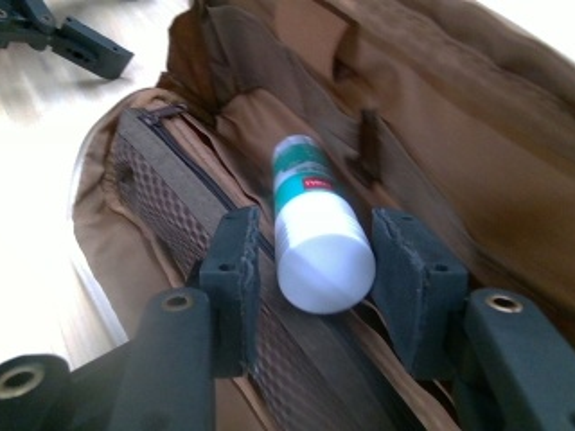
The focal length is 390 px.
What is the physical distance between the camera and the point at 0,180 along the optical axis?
207 mm

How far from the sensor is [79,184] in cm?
17.3

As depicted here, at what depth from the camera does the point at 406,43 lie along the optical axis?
9.0 centimetres

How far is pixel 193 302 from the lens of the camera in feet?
0.220

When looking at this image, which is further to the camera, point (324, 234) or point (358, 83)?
point (358, 83)

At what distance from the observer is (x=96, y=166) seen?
179mm

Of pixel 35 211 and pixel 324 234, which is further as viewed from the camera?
pixel 35 211

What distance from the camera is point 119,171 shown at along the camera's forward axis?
6.83 inches

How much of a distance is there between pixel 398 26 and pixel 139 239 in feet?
0.441

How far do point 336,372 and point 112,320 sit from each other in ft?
0.336

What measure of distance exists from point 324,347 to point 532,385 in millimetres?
67

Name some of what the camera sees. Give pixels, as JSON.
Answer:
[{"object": "green label", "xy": [308, 193]}]

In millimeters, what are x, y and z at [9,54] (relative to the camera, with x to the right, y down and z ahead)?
(-194, -112, 267)

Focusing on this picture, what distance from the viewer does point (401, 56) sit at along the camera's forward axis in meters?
0.094

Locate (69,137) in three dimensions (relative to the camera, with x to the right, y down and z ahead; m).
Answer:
(-0.126, -0.045, 0.223)

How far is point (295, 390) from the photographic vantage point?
120 mm

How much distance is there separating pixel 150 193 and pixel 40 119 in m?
0.127

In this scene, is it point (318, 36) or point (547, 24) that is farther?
point (547, 24)
